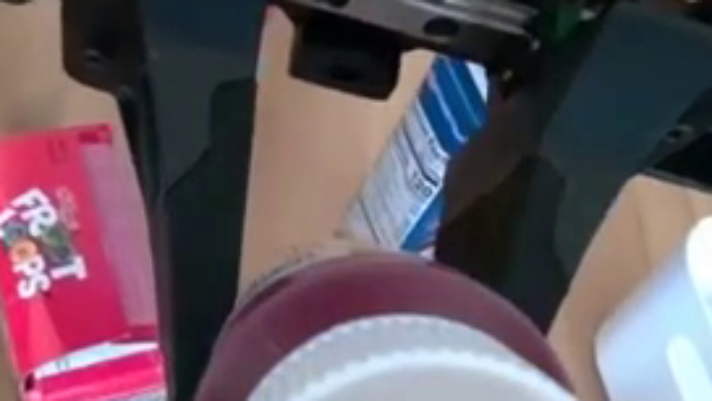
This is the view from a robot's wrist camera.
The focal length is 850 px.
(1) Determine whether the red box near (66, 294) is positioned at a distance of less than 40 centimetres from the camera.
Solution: yes
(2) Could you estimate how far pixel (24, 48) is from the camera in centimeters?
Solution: 38.8 centimetres
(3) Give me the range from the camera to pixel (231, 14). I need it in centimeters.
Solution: 11.9 centimetres
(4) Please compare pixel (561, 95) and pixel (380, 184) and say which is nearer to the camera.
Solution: pixel (561, 95)
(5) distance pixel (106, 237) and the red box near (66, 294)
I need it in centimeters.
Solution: 1.9 centimetres
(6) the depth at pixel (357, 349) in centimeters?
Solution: 5.1 centimetres
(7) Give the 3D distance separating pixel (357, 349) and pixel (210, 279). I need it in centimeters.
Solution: 6.7 centimetres
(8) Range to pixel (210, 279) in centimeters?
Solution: 11.5 centimetres
